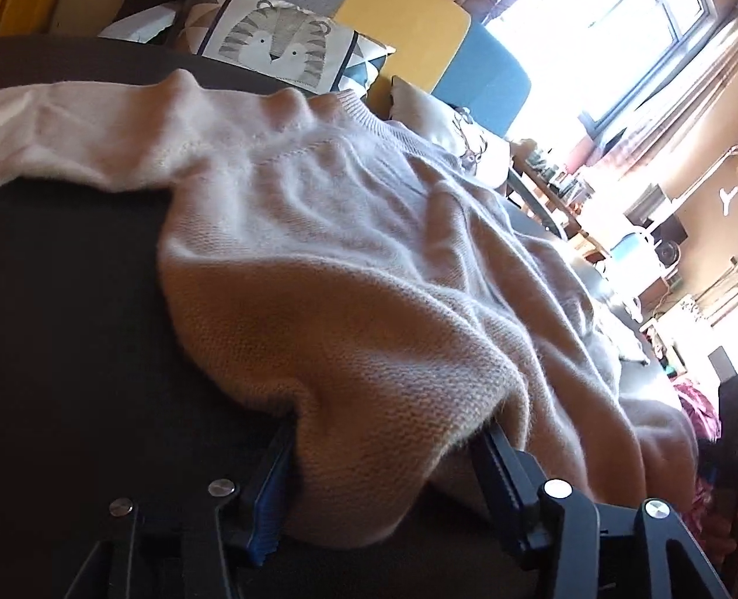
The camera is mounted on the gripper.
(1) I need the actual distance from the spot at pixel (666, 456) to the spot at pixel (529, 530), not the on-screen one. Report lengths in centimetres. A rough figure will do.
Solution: 23 cm
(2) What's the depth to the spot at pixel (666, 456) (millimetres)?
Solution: 178 mm
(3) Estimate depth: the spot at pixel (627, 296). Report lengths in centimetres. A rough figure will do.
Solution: 182 cm
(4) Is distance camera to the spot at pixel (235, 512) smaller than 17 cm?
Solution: yes
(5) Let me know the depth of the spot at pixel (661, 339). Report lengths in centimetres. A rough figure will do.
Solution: 224 cm
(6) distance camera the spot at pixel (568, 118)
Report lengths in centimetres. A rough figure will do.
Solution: 149 cm
